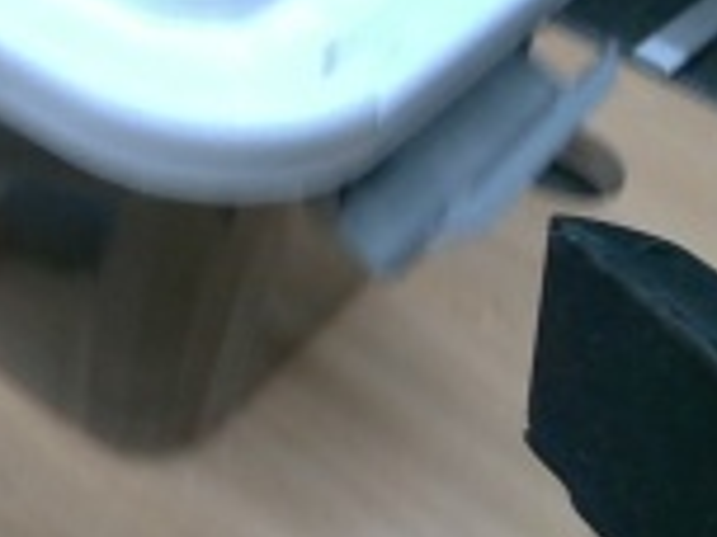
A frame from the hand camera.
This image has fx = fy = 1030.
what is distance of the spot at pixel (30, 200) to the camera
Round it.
About 21 cm.
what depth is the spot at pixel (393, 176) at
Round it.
About 21 cm.
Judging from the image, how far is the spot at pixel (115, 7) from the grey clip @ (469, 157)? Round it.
About 8 cm.
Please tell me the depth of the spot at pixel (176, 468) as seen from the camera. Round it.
About 27 cm.
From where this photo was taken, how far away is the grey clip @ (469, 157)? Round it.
About 22 cm.
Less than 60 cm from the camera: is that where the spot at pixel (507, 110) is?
Yes.
